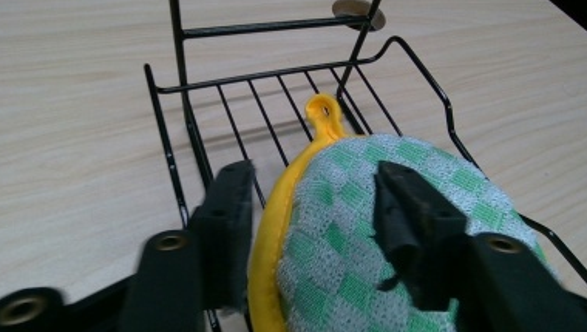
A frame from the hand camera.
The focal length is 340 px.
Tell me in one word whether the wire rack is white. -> Black
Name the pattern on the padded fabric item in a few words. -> Green and white checks
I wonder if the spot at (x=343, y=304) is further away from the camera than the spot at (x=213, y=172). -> No
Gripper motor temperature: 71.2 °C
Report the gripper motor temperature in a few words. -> 71.2 °C
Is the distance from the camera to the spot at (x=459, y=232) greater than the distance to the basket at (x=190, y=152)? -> No
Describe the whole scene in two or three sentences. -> A black wire rack stands on a pale surface with a wood-like grain. A padded green and white fabric item with yellow edging and a hanging loop is between the dark gripper fingers, in front of the rack.
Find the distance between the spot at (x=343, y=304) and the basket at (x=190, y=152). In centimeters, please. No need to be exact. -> 13
